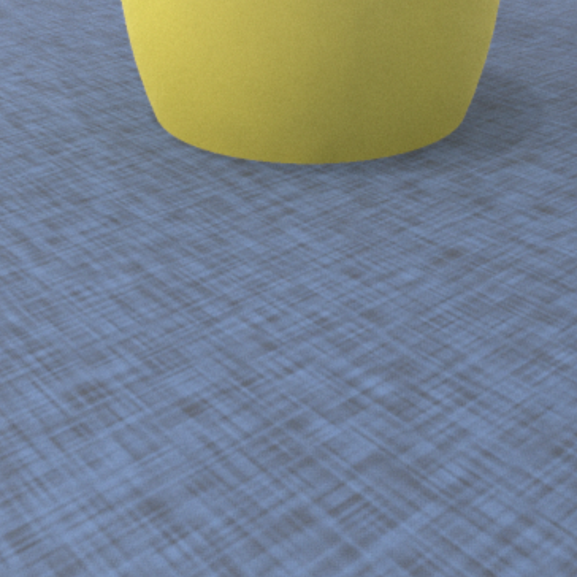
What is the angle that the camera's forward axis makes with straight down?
59 degrees
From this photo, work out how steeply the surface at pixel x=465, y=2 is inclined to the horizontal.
87 degrees
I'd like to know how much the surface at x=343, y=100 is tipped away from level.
80 degrees
